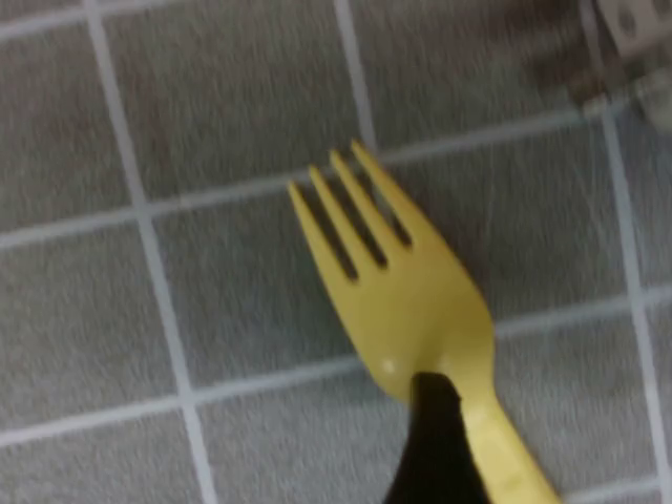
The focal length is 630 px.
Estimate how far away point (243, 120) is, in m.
0.139
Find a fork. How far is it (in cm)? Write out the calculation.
Position in the image: (414, 315)
Edge pixels: (369, 369), (485, 304)
Size in the image = √((485 - 369)² + (369 - 304)²) = 133 px
Real size ≈ 2.8 cm
Depth = focal length · real size / size in the image = 630 · 2.8 / 133 = 13.3 cm
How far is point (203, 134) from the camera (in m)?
0.139
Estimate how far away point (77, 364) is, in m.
0.140
